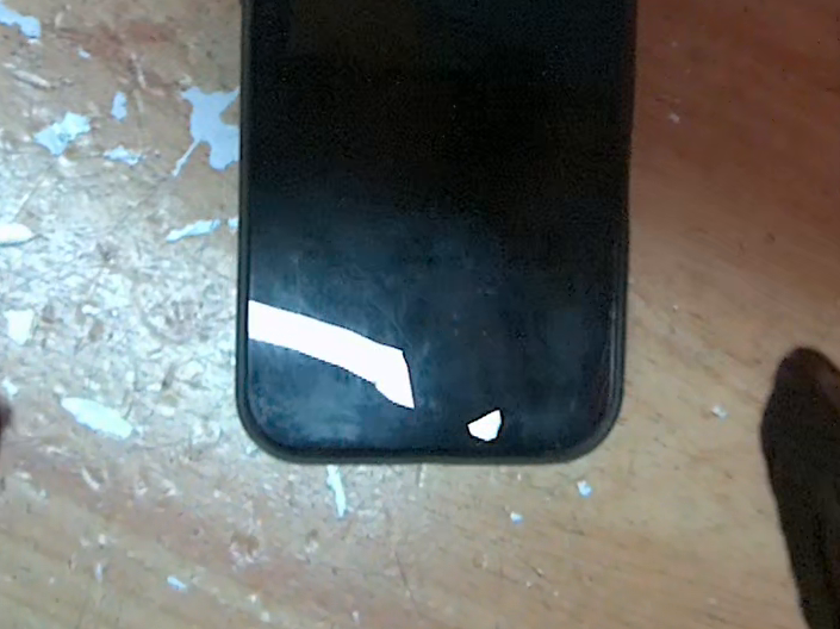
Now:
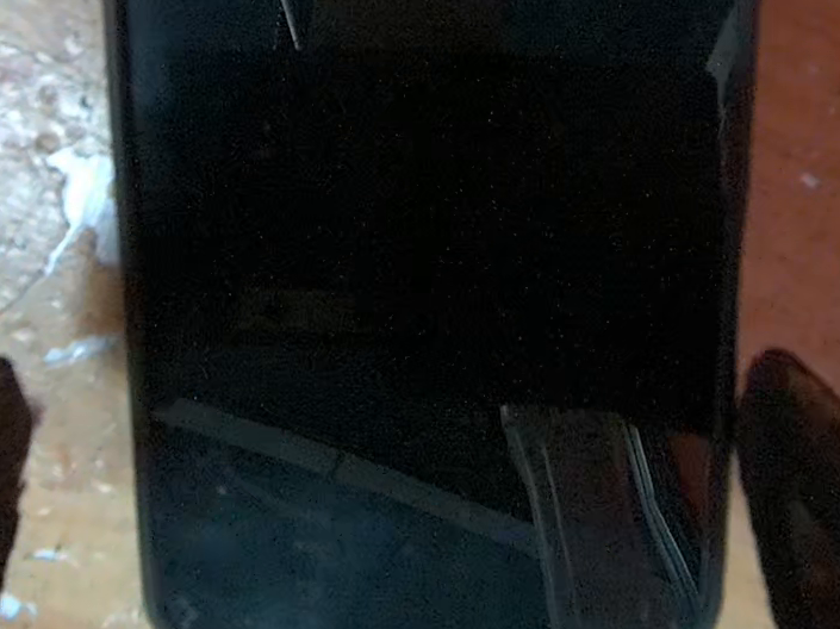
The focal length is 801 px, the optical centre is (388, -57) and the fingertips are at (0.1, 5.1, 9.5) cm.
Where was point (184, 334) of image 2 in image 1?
[273, 227]
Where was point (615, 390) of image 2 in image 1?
[550, 281]
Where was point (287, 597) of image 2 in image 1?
[335, 398]
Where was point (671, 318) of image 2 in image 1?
[587, 228]
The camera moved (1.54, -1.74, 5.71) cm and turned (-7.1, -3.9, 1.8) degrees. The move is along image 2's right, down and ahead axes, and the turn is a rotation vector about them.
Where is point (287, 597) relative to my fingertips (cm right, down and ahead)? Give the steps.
Same point in image 1: (335, 398)
Lens distortion: small
Without the rotation = (335, 398) rotated by (7.1, 3.9, -1.8) degrees = (403, 275)
Shift in y = 275 − 597 = -322 px
Pixels from centre = 275 − (-57) = 332 px
Depth = (focal length × move down − pixels from centre × move ahead) / shift = (801 × (-1.74) − 332 × 5.71) / (-322) = (-1393.74 − 1895.72) / (-322) = -3289.46 / (-322) = 10.2 cm
Right of the camera ≈ -1.3 cm
Down from the camera ≈ 7.8 cm
Offset = (right, down, depth) − fingertips = (-1.3, 7.8, 10.2) − (0.1, 5.1, 9.5) = (-1.4, 2.7, 0.7) cm
Between the fingers? no
